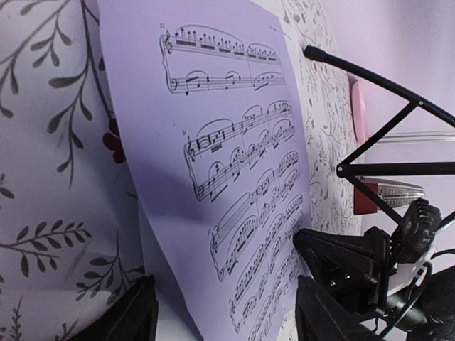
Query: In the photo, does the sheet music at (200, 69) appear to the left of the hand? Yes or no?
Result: Yes
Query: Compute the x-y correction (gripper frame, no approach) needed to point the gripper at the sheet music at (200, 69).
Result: Left 1.4 cm, up 8.2 cm
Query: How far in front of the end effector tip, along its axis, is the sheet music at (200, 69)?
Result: About 6.9 cm
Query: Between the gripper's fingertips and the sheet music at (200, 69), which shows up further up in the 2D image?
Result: The sheet music at (200, 69)
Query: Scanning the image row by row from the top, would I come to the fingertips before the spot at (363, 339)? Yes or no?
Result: Yes
